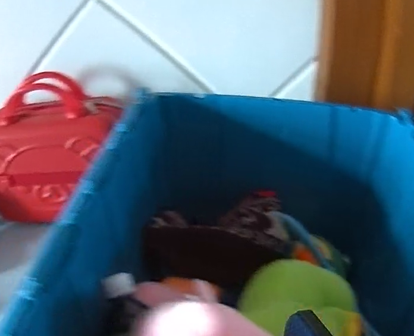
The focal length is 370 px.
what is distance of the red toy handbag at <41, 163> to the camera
Around 51.4 centimetres.
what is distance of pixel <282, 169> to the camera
Around 45.8 centimetres.
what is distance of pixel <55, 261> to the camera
Around 22.1 centimetres.
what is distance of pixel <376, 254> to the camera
Around 41.7 centimetres.
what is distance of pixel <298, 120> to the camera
Around 42.7 centimetres.
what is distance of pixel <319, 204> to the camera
Around 47.8 centimetres.
